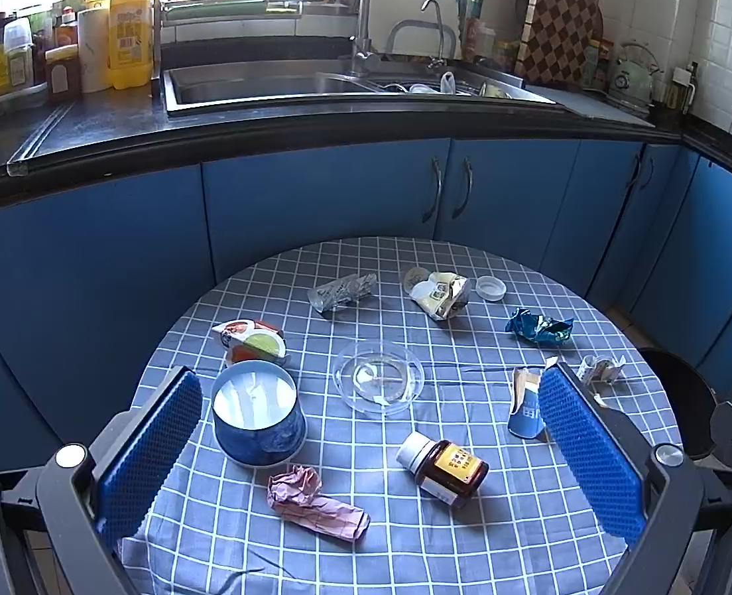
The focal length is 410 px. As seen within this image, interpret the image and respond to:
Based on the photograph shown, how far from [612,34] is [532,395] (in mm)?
1697

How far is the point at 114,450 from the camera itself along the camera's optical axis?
0.243ft

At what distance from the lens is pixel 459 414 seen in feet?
1.23

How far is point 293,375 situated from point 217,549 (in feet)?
0.61

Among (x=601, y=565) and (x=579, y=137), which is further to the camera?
(x=579, y=137)

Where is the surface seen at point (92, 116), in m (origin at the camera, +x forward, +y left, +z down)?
(0.454, 0.400, -0.252)

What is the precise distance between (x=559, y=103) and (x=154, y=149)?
83.5 cm

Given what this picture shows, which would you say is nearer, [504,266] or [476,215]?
[504,266]

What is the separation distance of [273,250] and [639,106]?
1465 millimetres

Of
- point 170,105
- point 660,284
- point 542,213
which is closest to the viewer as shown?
point 170,105

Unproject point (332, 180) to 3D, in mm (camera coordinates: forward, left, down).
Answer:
(534, 45, -157)

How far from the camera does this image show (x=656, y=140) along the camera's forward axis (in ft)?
3.02

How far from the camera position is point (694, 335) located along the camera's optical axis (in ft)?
3.79

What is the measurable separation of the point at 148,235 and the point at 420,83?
2.386 feet

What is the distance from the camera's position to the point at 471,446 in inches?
13.74

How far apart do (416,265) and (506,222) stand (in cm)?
32.0

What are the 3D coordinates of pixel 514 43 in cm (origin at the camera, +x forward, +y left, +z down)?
(101.9, -45.7, -76.7)

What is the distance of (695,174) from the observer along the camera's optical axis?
39.97 inches

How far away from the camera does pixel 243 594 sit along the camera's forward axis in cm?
22.8

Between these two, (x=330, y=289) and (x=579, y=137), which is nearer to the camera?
(x=330, y=289)

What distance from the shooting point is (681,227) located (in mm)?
1124

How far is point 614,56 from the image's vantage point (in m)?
1.22

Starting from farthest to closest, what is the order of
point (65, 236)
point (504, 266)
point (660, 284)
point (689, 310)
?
point (660, 284) > point (689, 310) > point (504, 266) > point (65, 236)
